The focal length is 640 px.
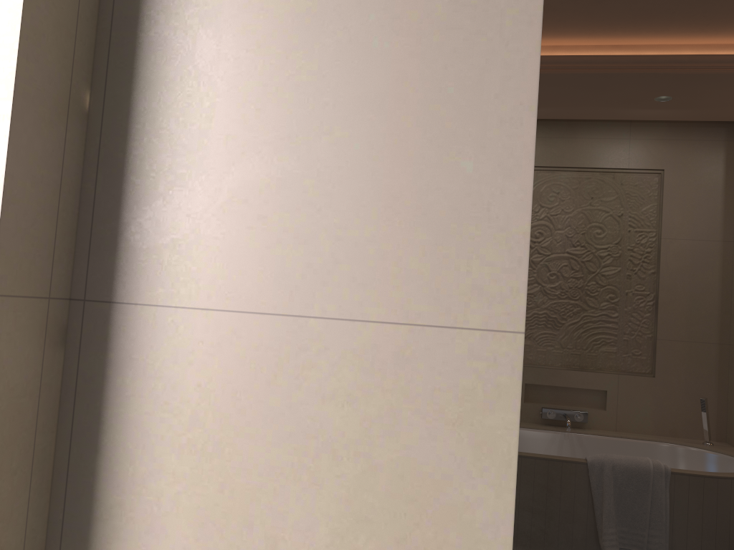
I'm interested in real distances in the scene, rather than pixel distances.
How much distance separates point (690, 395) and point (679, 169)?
1.43m

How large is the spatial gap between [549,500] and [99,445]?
280 cm

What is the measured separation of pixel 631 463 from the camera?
2973 millimetres

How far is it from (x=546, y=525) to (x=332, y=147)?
114 inches

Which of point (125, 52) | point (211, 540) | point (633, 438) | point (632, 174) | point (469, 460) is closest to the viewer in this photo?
point (469, 460)

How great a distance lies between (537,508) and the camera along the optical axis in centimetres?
306

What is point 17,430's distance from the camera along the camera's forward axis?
0.62m

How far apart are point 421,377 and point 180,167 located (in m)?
0.33

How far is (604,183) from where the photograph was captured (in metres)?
4.15

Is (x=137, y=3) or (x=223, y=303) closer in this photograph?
(x=223, y=303)

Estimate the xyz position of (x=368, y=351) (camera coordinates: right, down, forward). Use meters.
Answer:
(0.00, 0.07, 0.62)

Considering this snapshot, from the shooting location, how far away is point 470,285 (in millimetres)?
610

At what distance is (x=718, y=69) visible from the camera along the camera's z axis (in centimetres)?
318

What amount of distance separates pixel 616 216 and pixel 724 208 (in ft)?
2.09

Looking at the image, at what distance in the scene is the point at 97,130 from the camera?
2.28 feet

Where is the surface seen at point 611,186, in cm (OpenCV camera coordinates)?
(159, -58, 414)

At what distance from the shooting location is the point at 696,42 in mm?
3201

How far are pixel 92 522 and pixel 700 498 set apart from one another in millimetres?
3017

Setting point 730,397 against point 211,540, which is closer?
point 211,540

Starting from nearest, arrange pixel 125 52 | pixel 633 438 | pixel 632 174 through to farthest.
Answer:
pixel 125 52
pixel 633 438
pixel 632 174

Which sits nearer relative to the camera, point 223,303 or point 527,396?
point 223,303

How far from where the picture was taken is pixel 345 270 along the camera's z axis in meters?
0.63

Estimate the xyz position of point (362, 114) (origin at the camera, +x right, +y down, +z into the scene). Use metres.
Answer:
(0.00, -0.16, 0.64)
